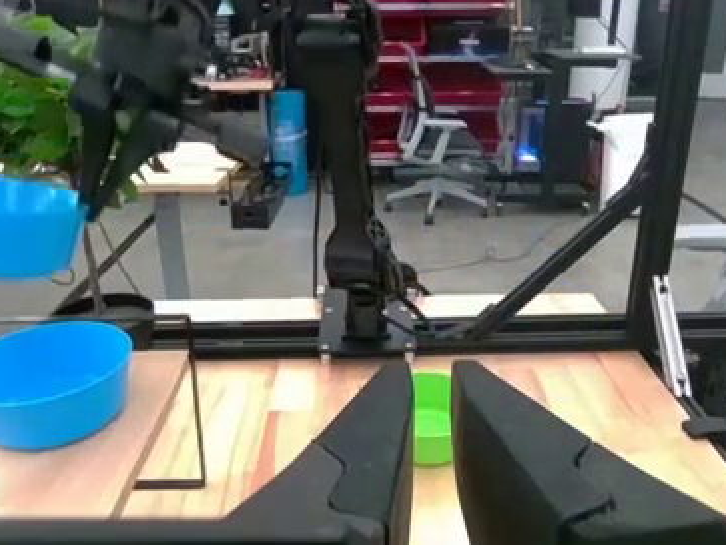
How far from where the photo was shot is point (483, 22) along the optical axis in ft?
14.848

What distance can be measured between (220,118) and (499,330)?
0.559m

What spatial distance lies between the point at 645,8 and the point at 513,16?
89.1 cm

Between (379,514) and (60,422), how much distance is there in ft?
1.407

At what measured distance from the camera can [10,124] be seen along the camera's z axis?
0.569 meters

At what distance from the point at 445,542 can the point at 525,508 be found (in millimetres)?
532

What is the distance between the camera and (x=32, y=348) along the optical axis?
501 mm

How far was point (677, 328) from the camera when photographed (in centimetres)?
79.2

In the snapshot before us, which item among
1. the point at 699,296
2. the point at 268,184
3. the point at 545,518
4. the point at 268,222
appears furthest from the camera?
the point at 268,184

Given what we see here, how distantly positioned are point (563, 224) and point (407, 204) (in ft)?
3.521

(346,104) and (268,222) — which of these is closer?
(346,104)

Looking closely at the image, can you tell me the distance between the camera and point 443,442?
644 millimetres

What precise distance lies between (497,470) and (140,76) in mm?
386

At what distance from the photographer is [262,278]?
3.329m

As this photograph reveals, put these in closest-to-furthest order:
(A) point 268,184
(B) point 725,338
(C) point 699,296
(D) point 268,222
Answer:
(B) point 725,338 < (C) point 699,296 < (D) point 268,222 < (A) point 268,184

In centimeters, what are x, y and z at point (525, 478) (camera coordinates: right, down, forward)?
(1.7, 2.2, 6.7)

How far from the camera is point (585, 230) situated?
0.800 meters

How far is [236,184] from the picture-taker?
233.8 centimetres

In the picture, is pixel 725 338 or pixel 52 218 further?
pixel 725 338

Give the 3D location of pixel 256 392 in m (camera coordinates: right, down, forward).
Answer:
(-0.128, 0.145, 0.781)

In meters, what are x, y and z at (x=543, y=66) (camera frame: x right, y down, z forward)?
(1.157, -1.313, 4.123)

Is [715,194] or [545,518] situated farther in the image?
[715,194]

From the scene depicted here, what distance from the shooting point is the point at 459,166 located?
4.463m
